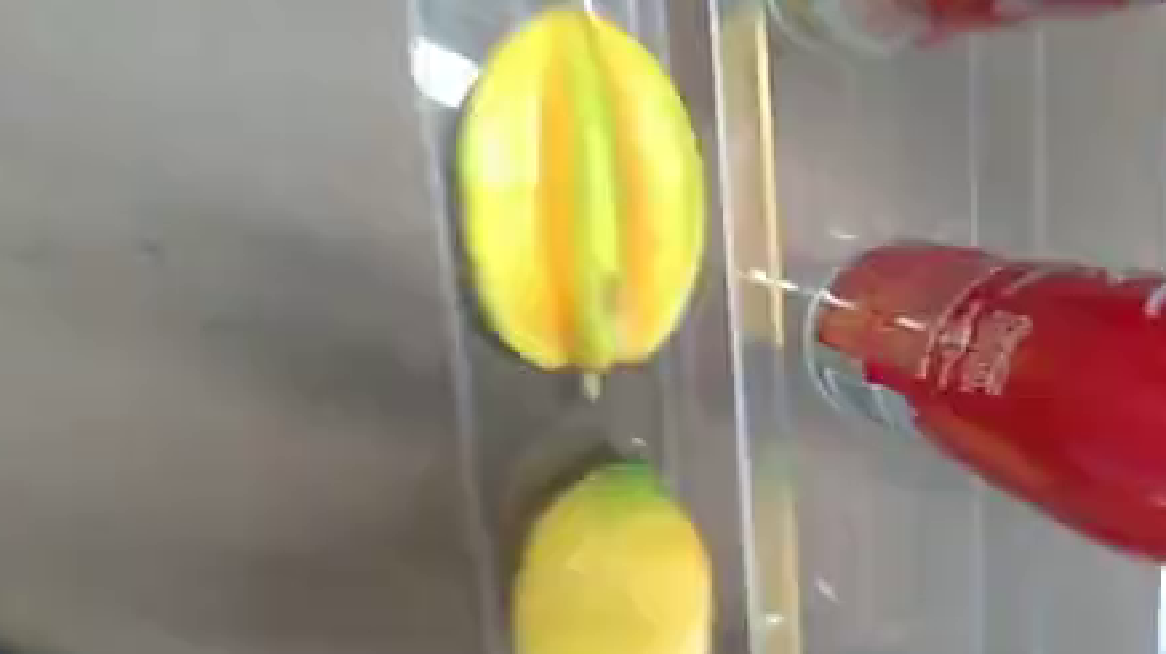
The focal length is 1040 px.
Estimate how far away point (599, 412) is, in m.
0.359
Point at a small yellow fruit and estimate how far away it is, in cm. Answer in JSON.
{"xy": [609, 596], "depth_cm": 31.5}
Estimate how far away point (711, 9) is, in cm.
32.8
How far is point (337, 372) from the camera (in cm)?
34.0
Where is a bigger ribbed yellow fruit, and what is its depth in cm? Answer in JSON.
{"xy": [583, 196], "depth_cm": 27.7}
